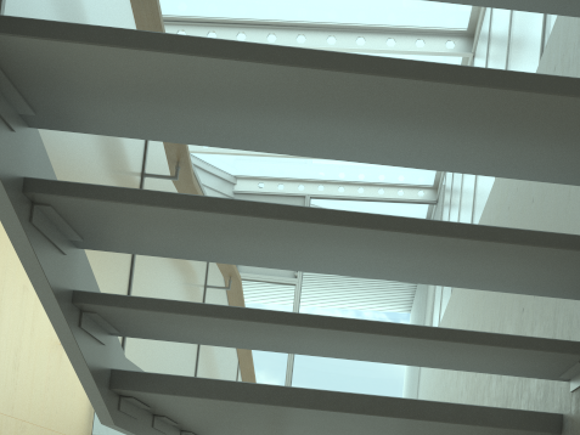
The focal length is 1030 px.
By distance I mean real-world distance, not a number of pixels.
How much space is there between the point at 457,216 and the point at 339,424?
282 inches

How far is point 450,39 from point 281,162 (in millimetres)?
4774

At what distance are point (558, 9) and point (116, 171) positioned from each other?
1809 millimetres

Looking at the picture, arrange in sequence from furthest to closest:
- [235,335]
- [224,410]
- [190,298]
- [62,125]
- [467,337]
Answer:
[190,298] > [224,410] > [235,335] > [467,337] > [62,125]

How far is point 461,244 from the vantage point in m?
2.55

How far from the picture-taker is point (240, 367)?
6844 millimetres

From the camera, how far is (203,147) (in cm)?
1502

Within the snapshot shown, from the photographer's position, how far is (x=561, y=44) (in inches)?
179

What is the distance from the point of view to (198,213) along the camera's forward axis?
101 inches

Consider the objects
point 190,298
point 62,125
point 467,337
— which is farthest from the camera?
point 190,298

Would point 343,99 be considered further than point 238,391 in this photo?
No

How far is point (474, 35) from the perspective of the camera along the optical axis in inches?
429

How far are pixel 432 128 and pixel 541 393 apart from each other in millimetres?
1850

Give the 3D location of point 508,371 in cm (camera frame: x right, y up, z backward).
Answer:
(70, -48, -326)

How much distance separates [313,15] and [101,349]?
26.3ft

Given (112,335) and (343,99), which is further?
(112,335)

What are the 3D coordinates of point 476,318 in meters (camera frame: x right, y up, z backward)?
(1.25, -0.67, -6.95)

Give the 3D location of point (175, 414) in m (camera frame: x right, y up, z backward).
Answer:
(-0.45, -0.77, -4.07)

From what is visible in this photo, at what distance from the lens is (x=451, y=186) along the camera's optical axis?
1241 cm

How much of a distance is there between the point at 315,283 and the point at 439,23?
5657 millimetres

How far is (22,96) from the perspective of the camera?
96.8 inches

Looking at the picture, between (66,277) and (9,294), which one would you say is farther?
(9,294)

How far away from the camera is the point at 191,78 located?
88.3 inches
